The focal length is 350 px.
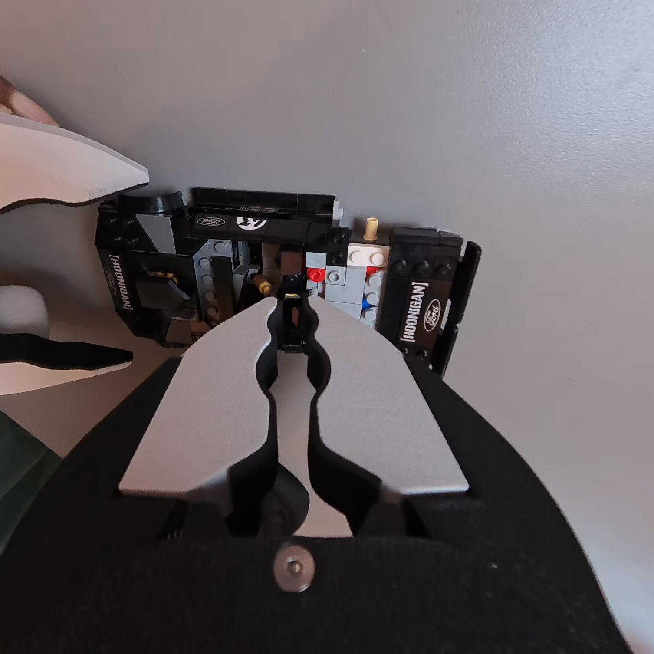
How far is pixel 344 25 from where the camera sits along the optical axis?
0.390 ft

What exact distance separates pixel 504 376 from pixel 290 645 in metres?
0.174

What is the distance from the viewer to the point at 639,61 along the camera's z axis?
0.118 metres

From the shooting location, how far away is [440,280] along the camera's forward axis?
138 millimetres

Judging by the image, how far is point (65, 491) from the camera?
0.194 feet

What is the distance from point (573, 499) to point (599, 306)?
0.449 feet

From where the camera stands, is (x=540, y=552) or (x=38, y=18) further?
(x=38, y=18)

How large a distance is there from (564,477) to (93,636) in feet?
0.818

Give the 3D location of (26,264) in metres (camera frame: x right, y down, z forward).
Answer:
(-0.179, -0.037, 0.190)

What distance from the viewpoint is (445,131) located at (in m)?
0.133

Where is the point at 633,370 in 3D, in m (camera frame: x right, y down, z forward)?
(0.140, 0.020, 0.177)

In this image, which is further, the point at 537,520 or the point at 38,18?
the point at 38,18

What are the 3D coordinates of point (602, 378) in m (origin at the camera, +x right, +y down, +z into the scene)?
(0.129, 0.024, 0.181)

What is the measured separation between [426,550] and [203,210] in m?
0.143

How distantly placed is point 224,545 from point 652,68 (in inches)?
6.89

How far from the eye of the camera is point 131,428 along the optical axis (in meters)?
0.071

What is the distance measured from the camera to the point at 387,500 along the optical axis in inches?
2.54

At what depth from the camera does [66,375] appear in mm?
139

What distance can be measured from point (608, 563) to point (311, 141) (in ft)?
1.077

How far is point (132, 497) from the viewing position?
60mm
